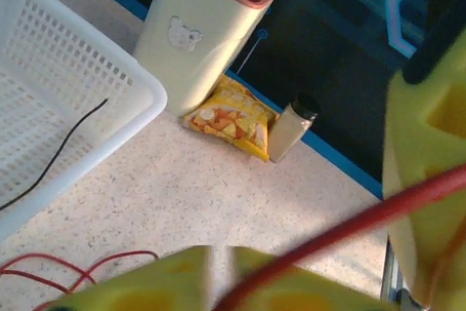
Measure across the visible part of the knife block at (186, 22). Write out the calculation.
Real span ~ 12.5 cm
Endpoints: (152, 0), (234, 54)
Span in pixels = sqrt((234 - 152)**2 + (54 - 0)**2) = 98 px
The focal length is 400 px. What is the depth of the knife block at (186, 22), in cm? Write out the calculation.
Distance from the camera = focal length * real span / span in pixels = 400 * 12.5 / 98 = 51.0 cm
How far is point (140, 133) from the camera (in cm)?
52.5
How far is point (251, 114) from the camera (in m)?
0.582
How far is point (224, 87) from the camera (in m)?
0.625
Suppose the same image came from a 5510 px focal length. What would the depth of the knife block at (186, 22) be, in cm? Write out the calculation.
Distance from the camera = focal length * real span / span in pixels = 5510 * 12.5 / 98 = 702.8 cm
